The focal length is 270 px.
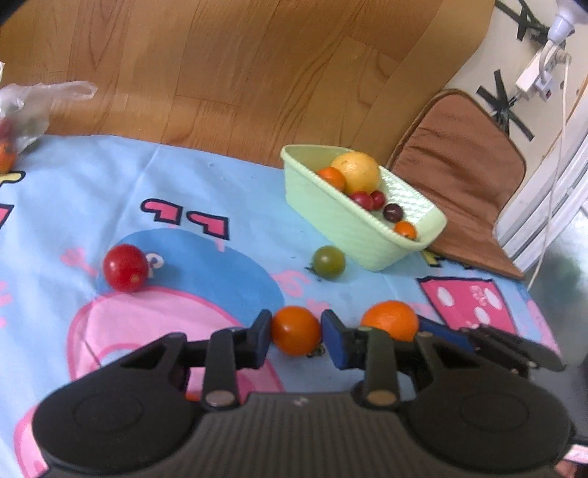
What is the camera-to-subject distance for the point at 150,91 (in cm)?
27.0

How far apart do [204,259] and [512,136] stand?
606 millimetres

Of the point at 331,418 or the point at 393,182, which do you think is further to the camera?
the point at 393,182

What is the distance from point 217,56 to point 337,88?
0.164 meters

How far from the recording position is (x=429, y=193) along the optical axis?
452 millimetres

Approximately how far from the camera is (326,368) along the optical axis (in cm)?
16.6

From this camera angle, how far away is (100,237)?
16.0 cm

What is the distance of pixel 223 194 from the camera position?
0.254 m

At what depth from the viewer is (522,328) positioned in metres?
0.306

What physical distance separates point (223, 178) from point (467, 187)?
0.458m

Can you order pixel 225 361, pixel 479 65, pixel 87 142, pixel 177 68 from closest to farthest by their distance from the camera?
pixel 225 361 → pixel 87 142 → pixel 177 68 → pixel 479 65

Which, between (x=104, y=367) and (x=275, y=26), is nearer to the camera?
(x=104, y=367)

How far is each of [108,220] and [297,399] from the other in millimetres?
198

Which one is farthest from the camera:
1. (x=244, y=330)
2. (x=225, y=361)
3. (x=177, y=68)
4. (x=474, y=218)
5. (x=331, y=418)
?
(x=474, y=218)

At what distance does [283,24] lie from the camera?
23.8 centimetres

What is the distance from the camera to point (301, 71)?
29.4 cm

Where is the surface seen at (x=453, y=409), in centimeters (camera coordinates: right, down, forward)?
(3.5, 3.6, 4.8)

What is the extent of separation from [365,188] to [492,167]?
13.43 inches

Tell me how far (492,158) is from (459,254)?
0.247 m

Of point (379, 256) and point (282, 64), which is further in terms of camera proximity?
point (282, 64)

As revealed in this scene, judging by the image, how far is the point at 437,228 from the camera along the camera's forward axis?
28.2 centimetres

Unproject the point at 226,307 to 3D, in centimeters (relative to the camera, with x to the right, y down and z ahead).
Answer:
(-4.8, 3.5, 17.0)

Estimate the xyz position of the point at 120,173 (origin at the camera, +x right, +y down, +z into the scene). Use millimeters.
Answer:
(-174, -77, 215)
